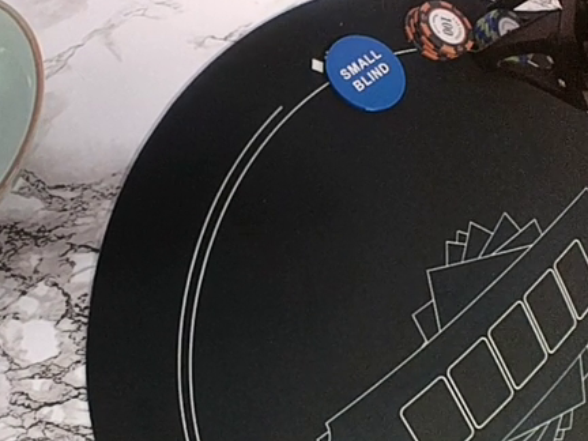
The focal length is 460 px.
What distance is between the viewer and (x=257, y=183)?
0.756 feet

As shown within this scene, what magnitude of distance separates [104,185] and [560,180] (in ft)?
0.942

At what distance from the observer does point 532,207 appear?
0.272 m

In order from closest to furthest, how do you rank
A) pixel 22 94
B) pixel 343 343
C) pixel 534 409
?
pixel 22 94
pixel 343 343
pixel 534 409

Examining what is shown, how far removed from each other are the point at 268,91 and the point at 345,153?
52 mm

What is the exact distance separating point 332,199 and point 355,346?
7.6 cm

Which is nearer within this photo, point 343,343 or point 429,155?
point 343,343

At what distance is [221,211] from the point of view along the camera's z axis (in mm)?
223

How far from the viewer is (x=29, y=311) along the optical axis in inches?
7.64

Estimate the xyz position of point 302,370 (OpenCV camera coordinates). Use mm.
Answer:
(5, 74, 219)

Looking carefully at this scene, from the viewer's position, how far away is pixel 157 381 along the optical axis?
0.201 m

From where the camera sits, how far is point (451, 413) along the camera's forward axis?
234 mm

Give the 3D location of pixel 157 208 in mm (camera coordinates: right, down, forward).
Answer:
(-66, -6, 216)

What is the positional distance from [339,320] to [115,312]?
111 mm

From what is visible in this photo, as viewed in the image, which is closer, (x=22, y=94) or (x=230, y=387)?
(x=22, y=94)

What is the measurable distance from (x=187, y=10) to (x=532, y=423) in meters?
0.327

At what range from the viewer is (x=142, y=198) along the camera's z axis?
215mm

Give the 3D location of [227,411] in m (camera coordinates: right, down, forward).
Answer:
(-0.031, 0.092, 0.207)

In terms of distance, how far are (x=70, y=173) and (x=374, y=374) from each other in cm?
18.7

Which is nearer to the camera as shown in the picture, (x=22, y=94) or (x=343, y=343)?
(x=22, y=94)

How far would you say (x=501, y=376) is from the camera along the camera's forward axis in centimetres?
24.6

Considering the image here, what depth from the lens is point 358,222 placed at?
0.240 m

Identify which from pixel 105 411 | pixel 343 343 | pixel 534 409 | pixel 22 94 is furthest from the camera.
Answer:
pixel 534 409
